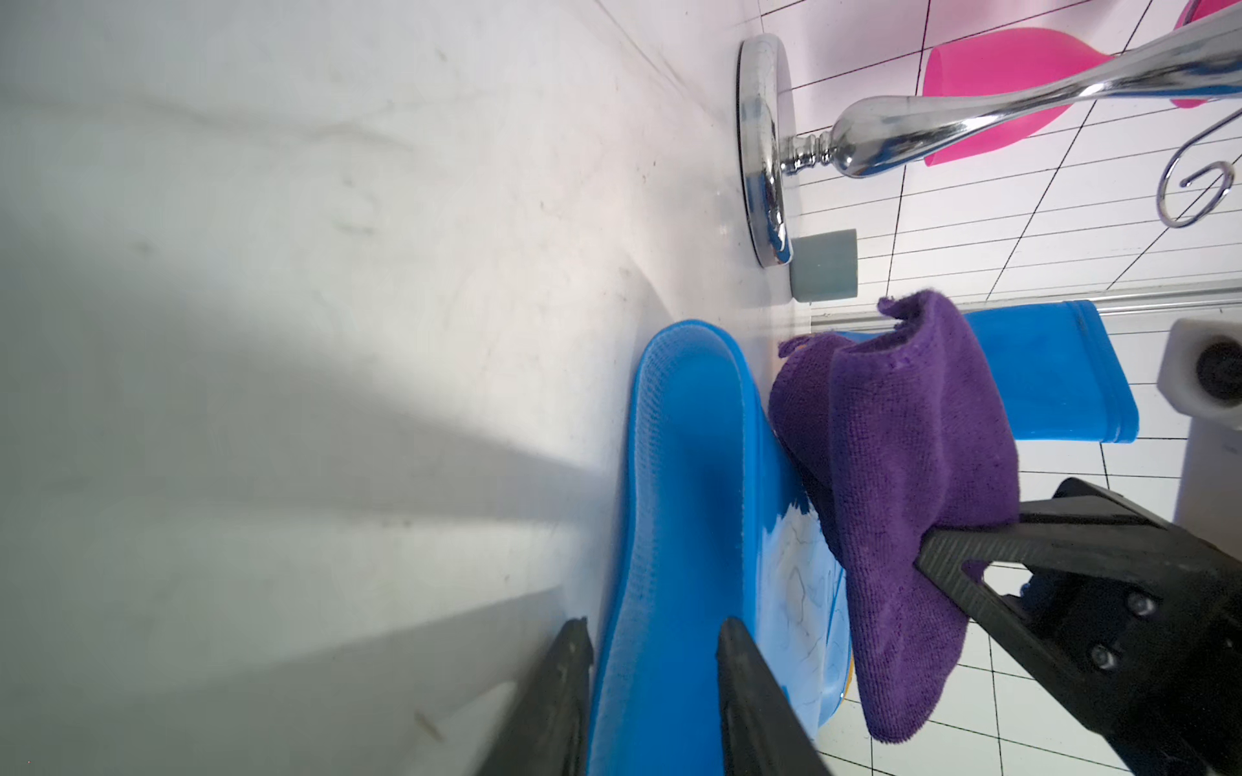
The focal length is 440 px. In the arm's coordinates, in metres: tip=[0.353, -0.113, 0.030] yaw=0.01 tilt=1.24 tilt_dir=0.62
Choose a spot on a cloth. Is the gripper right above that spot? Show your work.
Cloth: at (890, 427)
Where the gripper would land: (564, 620)
Error right in the image ≈ 0.063 m
Error up in the image ≈ 0.042 m
Image right, in the arm's axes = (cos(yaw), sin(yaw)) = (cos(0.01), sin(0.01)) = (1.000, 0.010)
Image up, in the arm's axes = (-sin(yaw), cos(yaw)) = (-0.010, 1.000)
Move = error right × image right + error up × image up = 0.063 × (1.000, 0.010) + 0.042 × (-0.010, 1.000) = (0.063, 0.043) m
New position = tip + move = (0.353, -0.113) + (0.063, 0.043) = (0.416, -0.070) m
Distance to move = √(0.063² + 0.043²) = 0.076 m
Lined up (within 0.02 m)? 0.076 ≥ 0.02, so no
